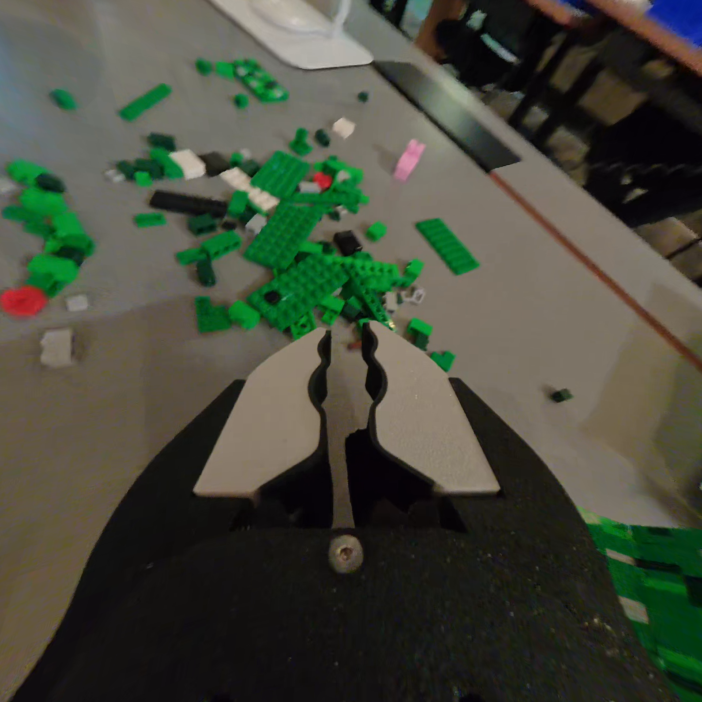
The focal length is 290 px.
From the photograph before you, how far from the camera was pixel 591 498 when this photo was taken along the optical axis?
0.198 m

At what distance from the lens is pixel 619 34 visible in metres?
1.035

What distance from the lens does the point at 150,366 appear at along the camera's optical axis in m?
0.157

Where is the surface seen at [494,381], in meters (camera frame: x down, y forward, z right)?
(0.023, 0.221, 0.108)

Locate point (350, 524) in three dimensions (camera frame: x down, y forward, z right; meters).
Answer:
(0.088, 0.150, 0.000)

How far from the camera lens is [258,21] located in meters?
0.380

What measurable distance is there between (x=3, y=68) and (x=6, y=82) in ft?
0.058

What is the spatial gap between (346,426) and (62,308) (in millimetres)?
166

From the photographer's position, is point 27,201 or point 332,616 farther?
point 27,201

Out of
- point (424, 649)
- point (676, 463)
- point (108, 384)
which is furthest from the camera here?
point (676, 463)

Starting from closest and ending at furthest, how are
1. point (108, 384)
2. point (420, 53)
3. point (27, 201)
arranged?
point (108, 384) → point (27, 201) → point (420, 53)

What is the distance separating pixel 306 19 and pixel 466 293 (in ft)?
1.538

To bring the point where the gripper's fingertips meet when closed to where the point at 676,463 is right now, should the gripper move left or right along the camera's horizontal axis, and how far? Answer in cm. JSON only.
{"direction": "right", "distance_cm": 26.2}

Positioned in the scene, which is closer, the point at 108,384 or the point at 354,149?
the point at 108,384

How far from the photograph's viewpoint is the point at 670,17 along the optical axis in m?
1.022

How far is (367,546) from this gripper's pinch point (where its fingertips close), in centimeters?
10.3

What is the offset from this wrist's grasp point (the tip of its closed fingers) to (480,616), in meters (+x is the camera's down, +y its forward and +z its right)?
(0.048, -0.101, 0.020)

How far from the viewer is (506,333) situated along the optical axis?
0.250 m

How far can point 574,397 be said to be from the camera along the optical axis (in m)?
0.238

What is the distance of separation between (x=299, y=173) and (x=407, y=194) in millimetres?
113

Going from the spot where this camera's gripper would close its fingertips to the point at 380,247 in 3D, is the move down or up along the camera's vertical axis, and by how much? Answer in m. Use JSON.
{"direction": "up", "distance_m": 0.080}

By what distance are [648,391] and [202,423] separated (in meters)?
0.366

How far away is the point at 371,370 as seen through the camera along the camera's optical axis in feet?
0.336

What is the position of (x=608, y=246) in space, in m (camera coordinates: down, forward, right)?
(-0.136, 0.383, 0.335)

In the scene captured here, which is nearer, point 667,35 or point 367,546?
point 367,546

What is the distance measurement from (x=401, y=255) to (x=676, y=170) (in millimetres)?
1501

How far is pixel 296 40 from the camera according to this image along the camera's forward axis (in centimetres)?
38.7
